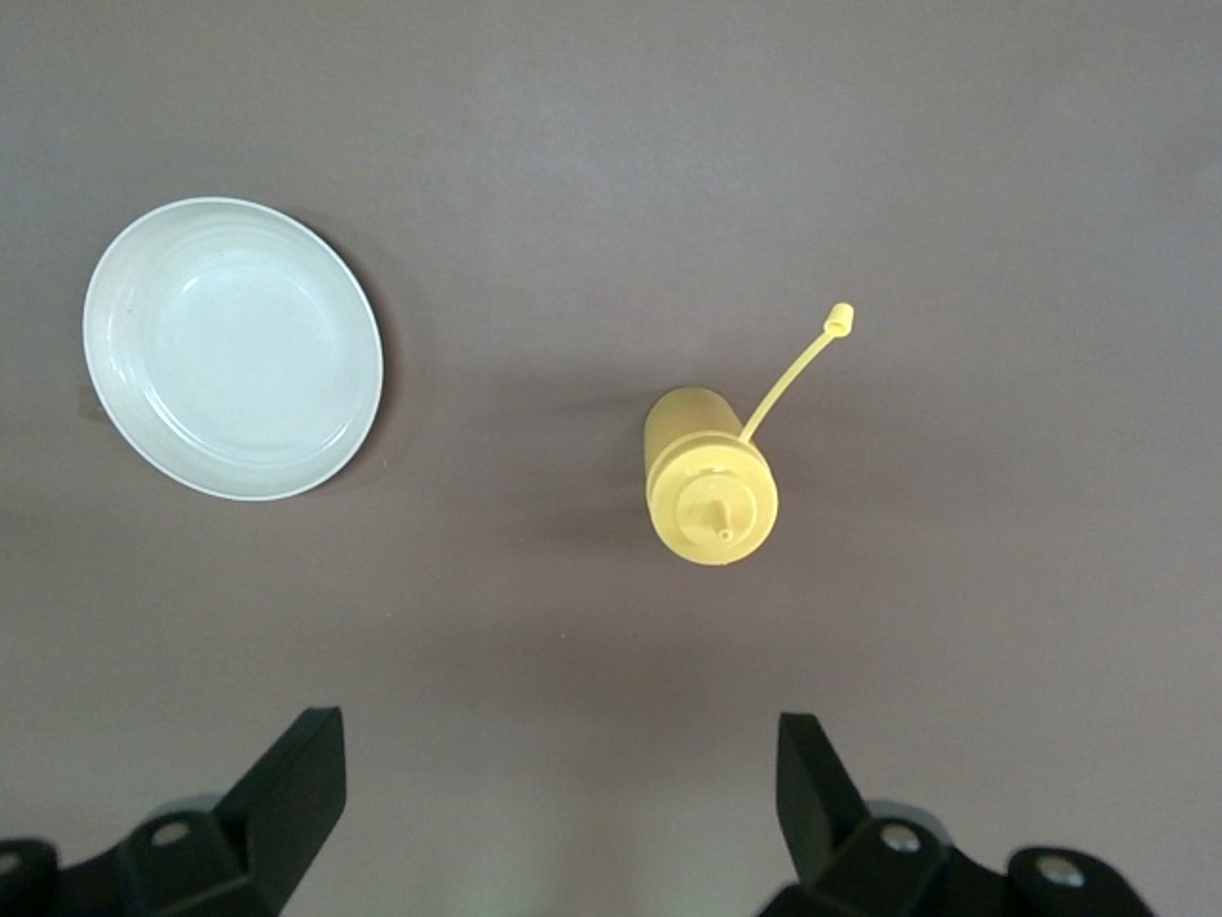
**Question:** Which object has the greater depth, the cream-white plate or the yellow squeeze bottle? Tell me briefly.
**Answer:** the cream-white plate

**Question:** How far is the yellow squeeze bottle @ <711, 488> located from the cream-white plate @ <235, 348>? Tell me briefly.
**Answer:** Just about 35.1 cm.

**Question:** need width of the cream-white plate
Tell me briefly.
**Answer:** 20.0 cm, roughly.

